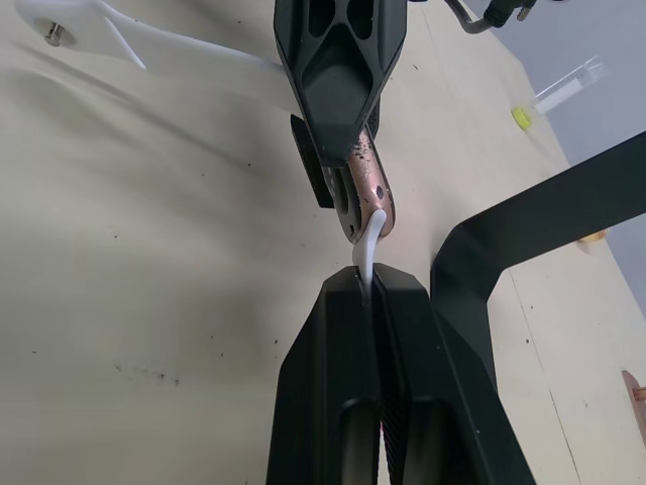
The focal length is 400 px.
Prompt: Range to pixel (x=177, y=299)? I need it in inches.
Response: Looks like 4.9 inches.

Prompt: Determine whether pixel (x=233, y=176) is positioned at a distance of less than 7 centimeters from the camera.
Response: no

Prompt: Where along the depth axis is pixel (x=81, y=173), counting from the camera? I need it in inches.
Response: It's roughly 4.9 inches from the lens.

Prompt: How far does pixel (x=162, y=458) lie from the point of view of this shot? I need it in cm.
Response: 10.3 centimeters from the camera.

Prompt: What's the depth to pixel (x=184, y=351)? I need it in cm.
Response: Depth: 12.0 centimeters.

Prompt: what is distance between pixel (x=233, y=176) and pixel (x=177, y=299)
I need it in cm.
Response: The distance is about 6.0 centimeters.

